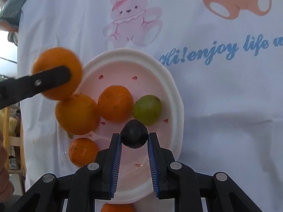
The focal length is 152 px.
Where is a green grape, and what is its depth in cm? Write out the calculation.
Pixel: (148, 109)
Endpoints: (136, 101), (160, 117)
Apparent span = sqrt((160 - 136)^2 + (117 - 101)^2) = 29 px
Physical span: about 3.0 cm
Distance from the camera = focal length * physical span / apparent span = 152 * 3.0 / 29 = 15.7 cm
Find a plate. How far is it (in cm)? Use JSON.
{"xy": [172, 93], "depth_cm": 14.4}
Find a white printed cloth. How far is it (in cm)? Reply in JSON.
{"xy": [238, 108], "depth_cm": 11.6}
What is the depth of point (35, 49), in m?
0.345
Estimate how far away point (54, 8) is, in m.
0.348
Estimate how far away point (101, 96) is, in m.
0.183
